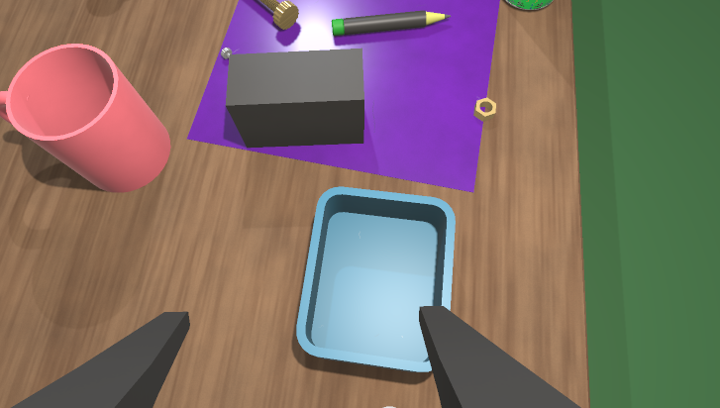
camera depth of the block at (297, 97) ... 329 millimetres
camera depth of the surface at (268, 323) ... 340 millimetres
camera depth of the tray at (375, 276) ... 349 millimetres
